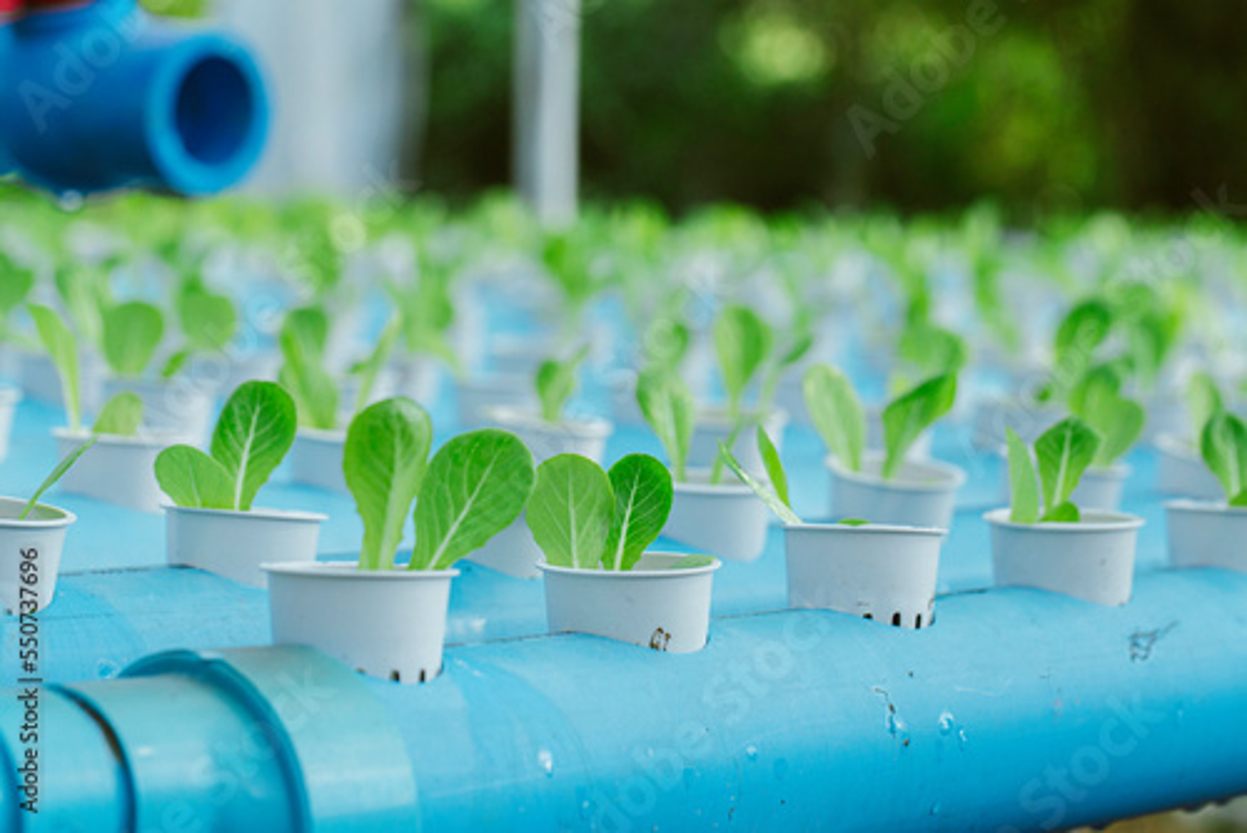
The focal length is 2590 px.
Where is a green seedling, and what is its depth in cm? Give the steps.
Position in the image: (599, 510)
Opposite edges: (527, 522), (674, 495)
Size in the image = √((674 − 527)² + (522 − 495)²) = 149 px
Actual size ≈ 4.1 cm
Depth = focal length × actual size / size in the image = 2590 × 4.1 / 149 = 71.3 cm
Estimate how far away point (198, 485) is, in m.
0.72
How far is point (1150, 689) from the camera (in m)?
0.79
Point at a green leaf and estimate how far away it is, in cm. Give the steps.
Position in the image: (385, 472)
Opposite edges: (375, 567), (395, 400)
Size in the image = √((395 − 375)² + (567 − 400)²) = 168 px
Actual size ≈ 4.4 cm
Depth = focal length × actual size / size in the image = 2590 × 4.4 / 168 = 67.8 cm
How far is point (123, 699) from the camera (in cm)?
62.6
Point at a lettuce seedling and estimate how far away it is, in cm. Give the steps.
Position in the image: (739, 362)
Opposite edges: (717, 482), (744, 308)
Size in the image = √((744 − 717)² + (482 − 308)²) = 176 px
Actual size ≈ 6.8 cm
Depth = focal length × actual size / size in the image = 2590 × 6.8 / 176 = 100.1 cm
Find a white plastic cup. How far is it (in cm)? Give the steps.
Position in the image: (365, 617)
Opposite edges: (270, 594), (445, 634)
Size in the image = √((445 − 270)² + (634 − 594)²) = 180 px
Actual size ≈ 4.5 cm
Depth = focal length × actual size / size in the image = 2590 × 4.5 / 180 = 64.8 cm
